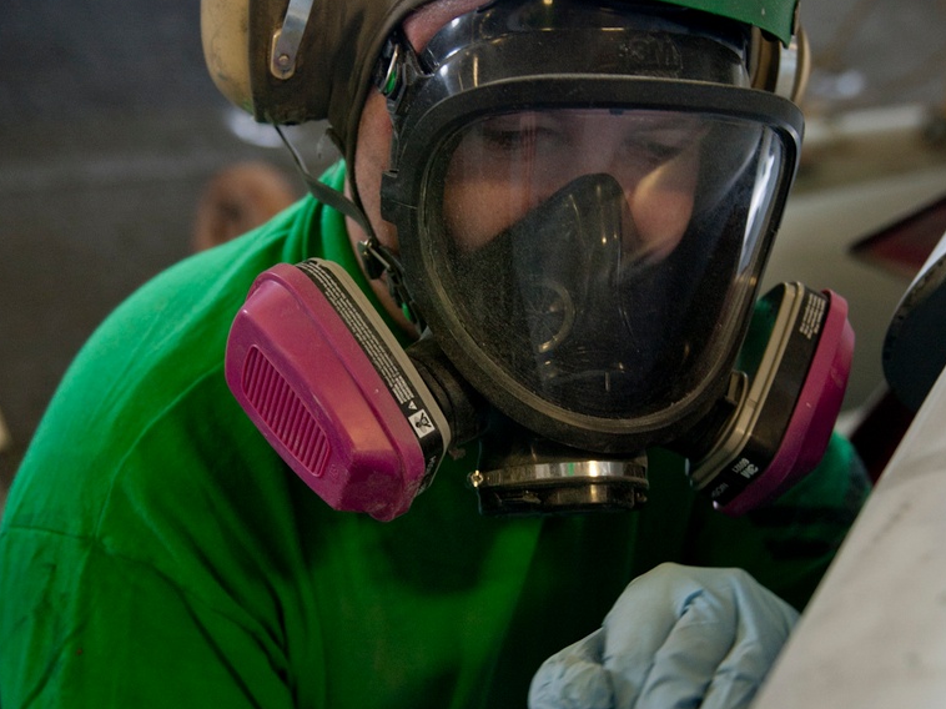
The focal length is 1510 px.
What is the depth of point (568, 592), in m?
0.706
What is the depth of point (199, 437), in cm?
65.1
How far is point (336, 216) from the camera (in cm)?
70.4
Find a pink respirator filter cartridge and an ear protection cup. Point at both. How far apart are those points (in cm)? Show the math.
Pink respirator filter cartridge: at (333, 390), depth ~ 59.6 cm
Ear protection cup: at (336, 3), depth ~ 65.3 cm
Offset in the image plane ~ 17.0 cm
Depth offset = 65.3 - 59.6 = 5.7 cm
Straight-line distance = sqrt(offset in the image plane**2 + depth offset**2) = sqrt(17.0**2 + 5.7**2) = 17.9 cm
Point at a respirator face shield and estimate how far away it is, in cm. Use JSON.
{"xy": [585, 212], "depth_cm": 61.4}
